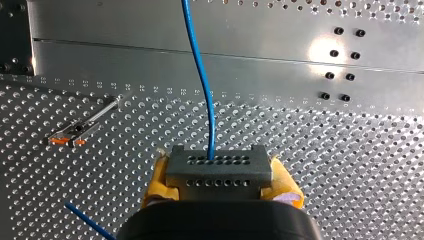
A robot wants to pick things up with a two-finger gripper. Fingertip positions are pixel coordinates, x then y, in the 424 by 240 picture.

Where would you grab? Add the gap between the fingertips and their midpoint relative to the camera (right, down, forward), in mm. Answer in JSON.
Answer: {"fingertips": [[52, 132], [99, 133]], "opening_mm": 49, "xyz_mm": [-144, 5, 316]}

